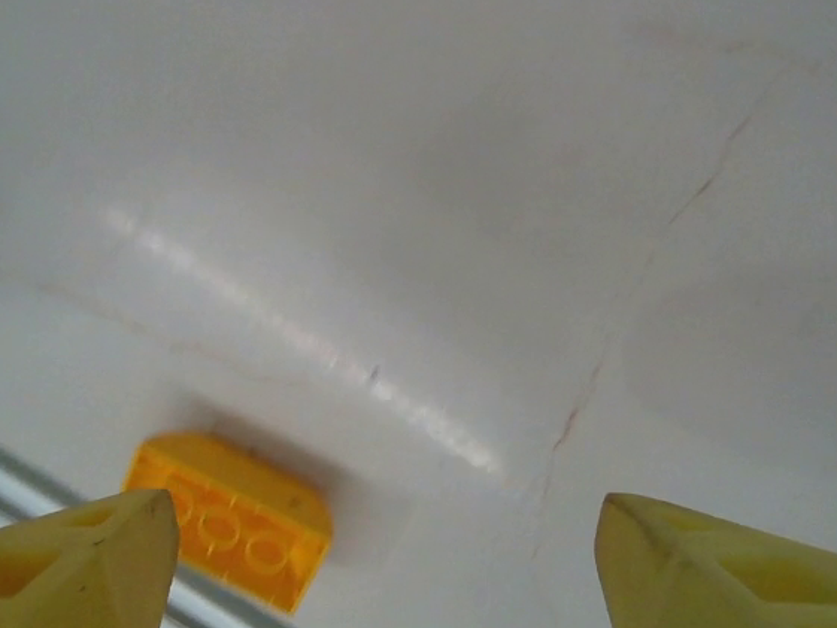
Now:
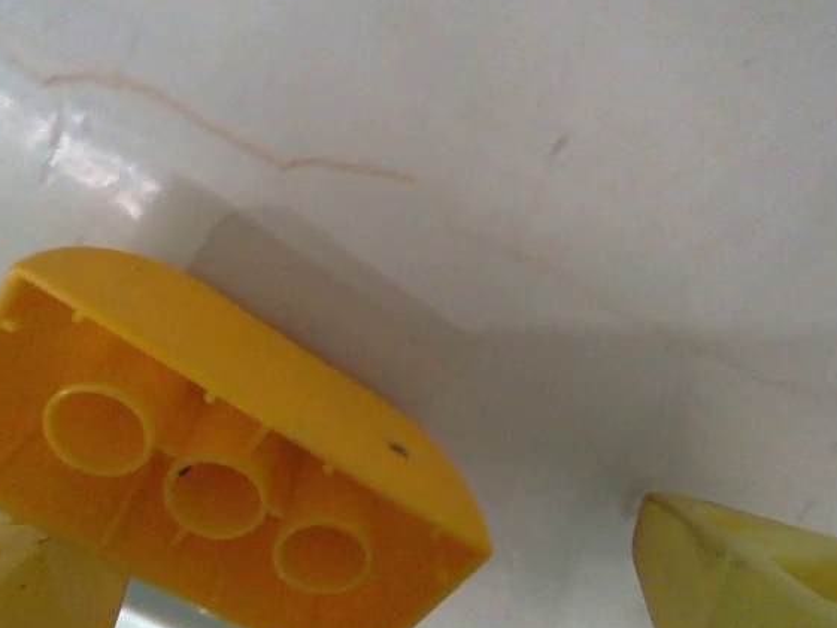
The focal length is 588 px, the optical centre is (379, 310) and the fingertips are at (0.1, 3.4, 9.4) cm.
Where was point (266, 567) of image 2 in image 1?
[244, 561]
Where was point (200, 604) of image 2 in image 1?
[221, 577]
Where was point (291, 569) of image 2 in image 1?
[254, 561]
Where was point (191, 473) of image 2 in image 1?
[208, 520]
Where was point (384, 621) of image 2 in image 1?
[297, 582]
